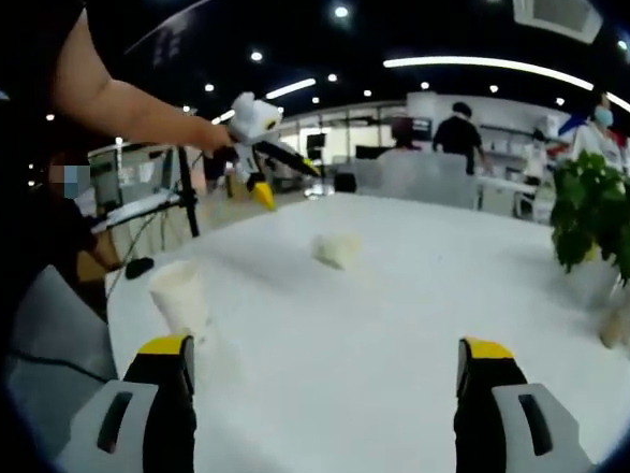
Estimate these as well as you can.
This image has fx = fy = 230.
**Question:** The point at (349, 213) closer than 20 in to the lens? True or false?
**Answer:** False

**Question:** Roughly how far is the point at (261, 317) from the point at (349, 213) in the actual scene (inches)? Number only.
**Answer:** 24.5

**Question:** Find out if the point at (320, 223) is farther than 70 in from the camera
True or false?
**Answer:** False

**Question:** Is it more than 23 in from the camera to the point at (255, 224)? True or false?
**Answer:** True

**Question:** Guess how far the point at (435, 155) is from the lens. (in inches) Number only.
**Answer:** 38.3

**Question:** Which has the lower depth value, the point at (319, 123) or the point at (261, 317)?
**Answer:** point at (261, 317)

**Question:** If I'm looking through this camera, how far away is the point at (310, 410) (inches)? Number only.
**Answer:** 7.1

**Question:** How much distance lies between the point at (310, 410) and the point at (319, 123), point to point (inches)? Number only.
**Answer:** 247.5

